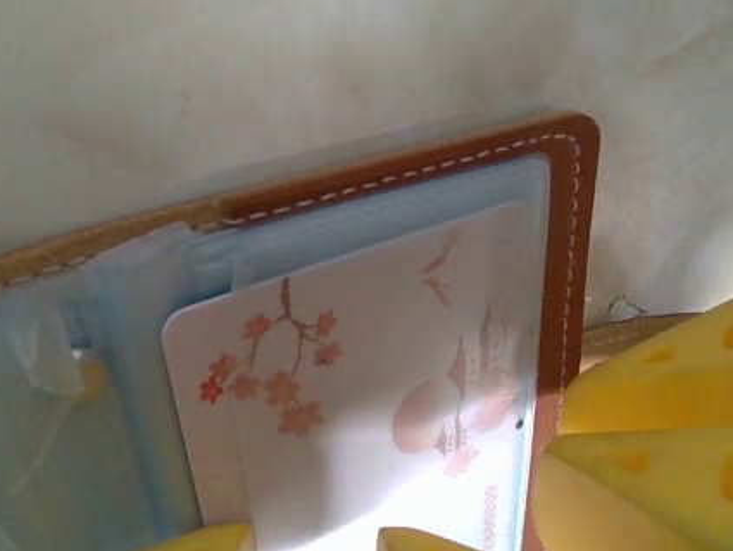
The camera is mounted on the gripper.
[INFO] d(the point at column 273, row 175, the pale credit card seen at column 371, row 392): 3.2 cm
[INFO] estimated 3D distance, the point at column 319, row 458 to the point at column 263, row 389: 1.5 cm
[INFO] depth at the point at column 4, row 538: 7.4 cm
[INFO] the pale credit card seen at column 371, row 392 range from camera: 9.3 cm
[INFO] sensor-to-point at column 319, row 458 distance: 9.2 cm
[INFO] Distance (the point at column 306, row 449, the point at column 4, row 538): 3.8 cm
[INFO] the point at column 263, row 389 z distance from camera: 8.3 cm
[INFO] spatial distance the point at column 338, row 360 to the point at column 71, row 242: 3.6 cm
